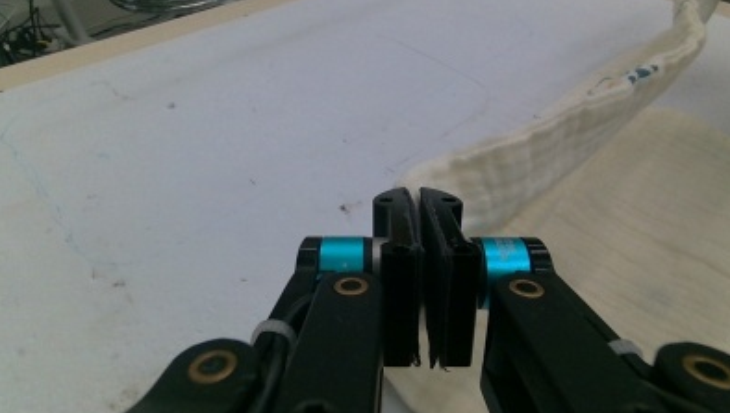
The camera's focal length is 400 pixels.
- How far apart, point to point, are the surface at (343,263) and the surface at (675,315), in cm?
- 18.8 cm
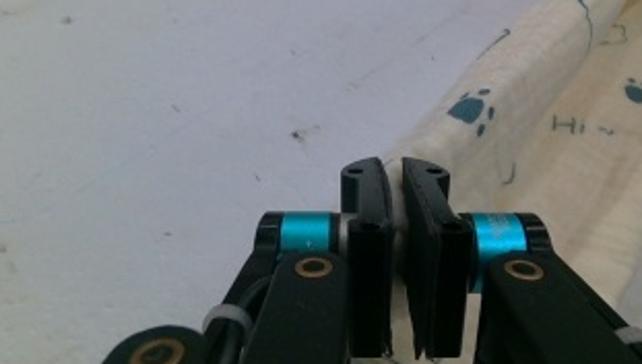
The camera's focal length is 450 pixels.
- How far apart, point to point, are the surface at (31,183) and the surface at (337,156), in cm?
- 12.0 cm
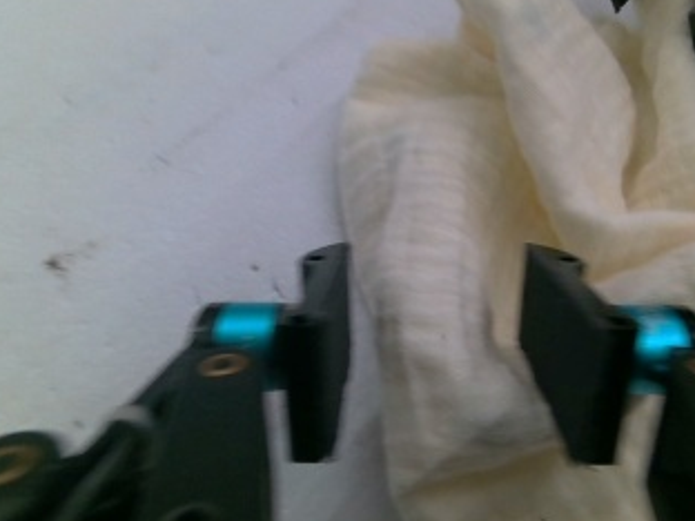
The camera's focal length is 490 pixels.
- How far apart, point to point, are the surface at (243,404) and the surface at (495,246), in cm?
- 7.0 cm
